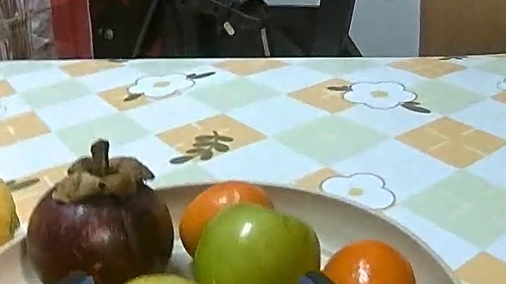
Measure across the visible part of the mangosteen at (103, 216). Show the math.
True size ≈ 5.7 cm
Edge pixels: (26, 252), (157, 193)
Size in pixels = √((157 - 26)² + (252 - 193)²) = 144 px
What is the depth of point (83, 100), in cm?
46.2
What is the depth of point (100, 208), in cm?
20.6
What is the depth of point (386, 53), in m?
1.20
